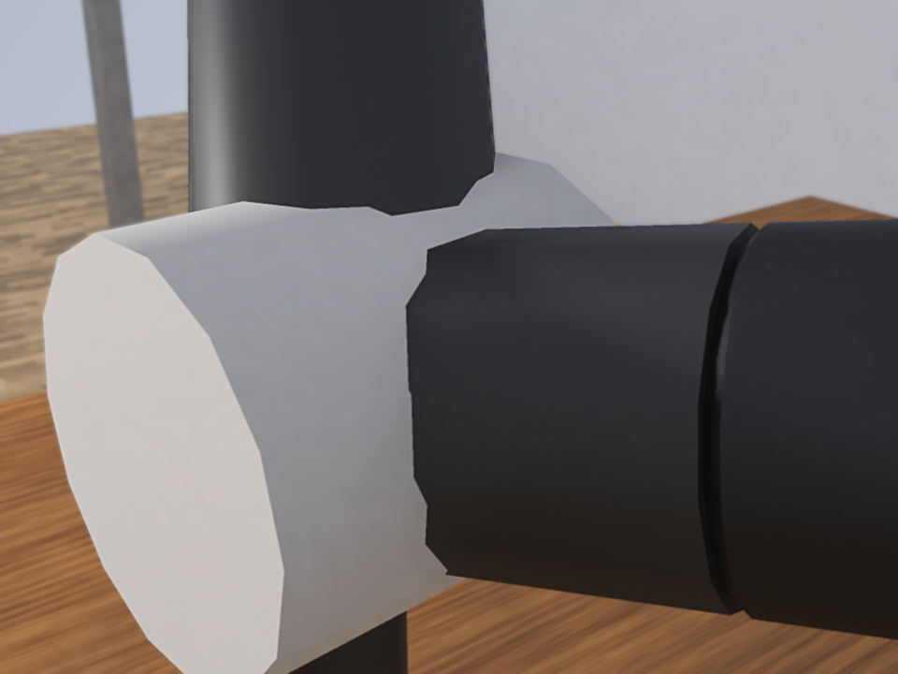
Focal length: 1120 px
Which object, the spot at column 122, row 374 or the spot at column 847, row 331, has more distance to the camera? The spot at column 122, row 374
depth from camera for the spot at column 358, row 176 17.9 centimetres
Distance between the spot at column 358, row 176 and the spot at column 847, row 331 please 8.1 centimetres
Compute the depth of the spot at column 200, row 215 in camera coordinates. 17.4 centimetres
